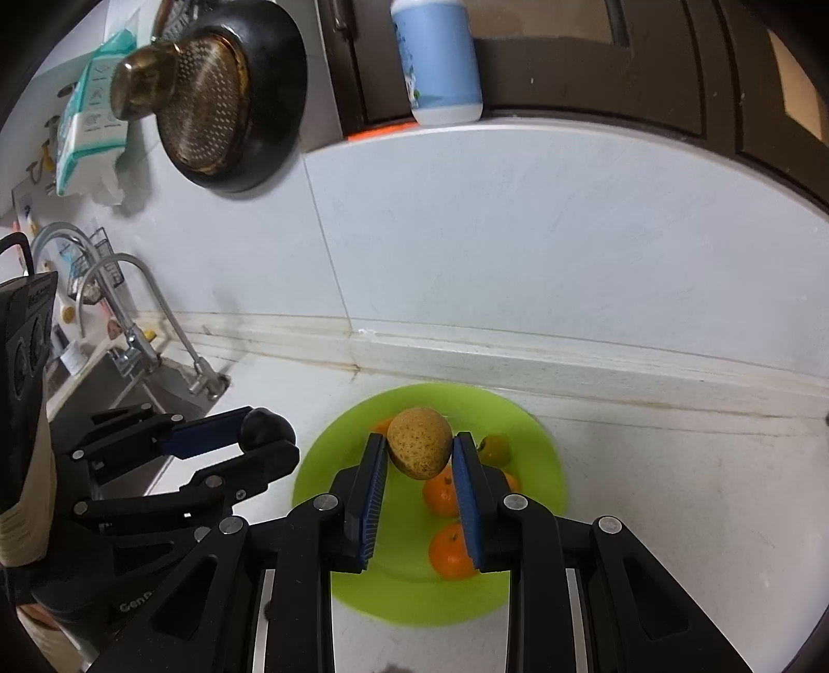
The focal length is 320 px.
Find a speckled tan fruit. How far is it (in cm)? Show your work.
Pixel: (418, 435)
Opposite edges: (414, 408), (427, 479)
Size in pixels = √((427 - 414)² + (479 - 408)²) = 72 px
Actual size ≈ 2.7 cm
Distance = focal length · actual size / size in pixels = 320 · 2.7 / 72 = 12.0 cm
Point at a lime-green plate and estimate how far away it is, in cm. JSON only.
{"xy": [401, 589], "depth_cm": 17.5}
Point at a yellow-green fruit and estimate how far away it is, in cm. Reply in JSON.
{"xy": [493, 452], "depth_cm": 23.5}
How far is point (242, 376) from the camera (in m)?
0.401
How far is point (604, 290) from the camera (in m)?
0.229
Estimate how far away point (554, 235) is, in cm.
21.7
